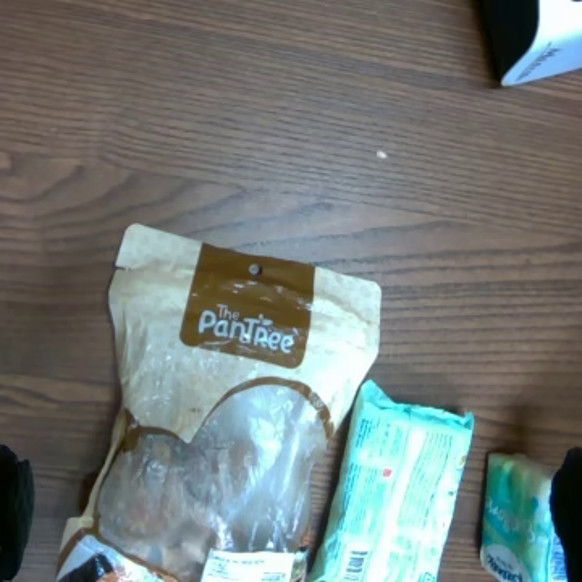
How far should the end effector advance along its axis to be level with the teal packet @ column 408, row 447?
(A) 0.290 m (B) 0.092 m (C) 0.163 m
(C)
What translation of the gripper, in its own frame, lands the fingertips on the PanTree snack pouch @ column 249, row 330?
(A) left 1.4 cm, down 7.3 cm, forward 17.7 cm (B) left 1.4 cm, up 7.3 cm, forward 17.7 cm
(A)
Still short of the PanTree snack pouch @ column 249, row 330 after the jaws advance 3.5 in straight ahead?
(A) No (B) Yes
(B)
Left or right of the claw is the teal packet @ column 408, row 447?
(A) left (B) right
(B)
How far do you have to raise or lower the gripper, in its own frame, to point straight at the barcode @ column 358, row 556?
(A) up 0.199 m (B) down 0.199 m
(B)
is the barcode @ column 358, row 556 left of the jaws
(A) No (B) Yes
(A)
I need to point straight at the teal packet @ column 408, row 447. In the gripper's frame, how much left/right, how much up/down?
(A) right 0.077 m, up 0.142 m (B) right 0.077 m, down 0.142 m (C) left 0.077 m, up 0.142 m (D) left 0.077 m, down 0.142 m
(B)
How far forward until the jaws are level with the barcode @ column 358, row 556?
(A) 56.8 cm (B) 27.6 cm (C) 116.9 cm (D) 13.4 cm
(D)
